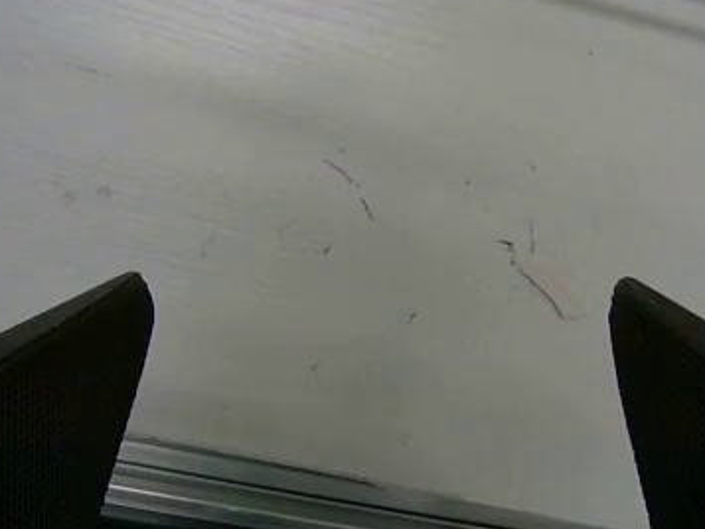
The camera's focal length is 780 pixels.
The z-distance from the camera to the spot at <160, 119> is 33.9 cm.
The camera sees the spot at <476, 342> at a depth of 36.8 cm.
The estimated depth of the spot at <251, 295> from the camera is 35.8 cm.
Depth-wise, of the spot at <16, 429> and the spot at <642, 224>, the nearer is the spot at <16, 429>.
